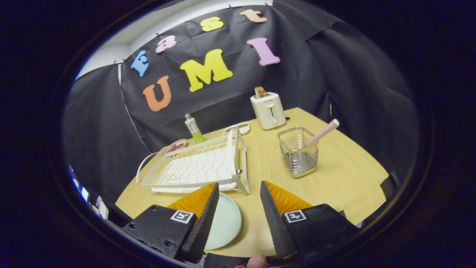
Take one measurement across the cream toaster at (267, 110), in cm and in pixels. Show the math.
Physical span ≈ 12.9 cm
Edges: (255, 114), (282, 106)
Apparent span = √((282 − 255)² + (114 − 106)²) = 28 px
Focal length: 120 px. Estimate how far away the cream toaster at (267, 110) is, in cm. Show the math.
Depth = focal length × physical span ÷ apparent span = 120 × 12.9 ÷ 28 = 55.3 cm
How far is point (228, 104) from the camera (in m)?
0.816
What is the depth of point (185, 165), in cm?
47.1
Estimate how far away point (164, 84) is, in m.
0.727
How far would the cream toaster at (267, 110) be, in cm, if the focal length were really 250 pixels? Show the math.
Depth = focal length × physical span ÷ apparent span = 250 × 12.9 ÷ 28 = 115.2 cm
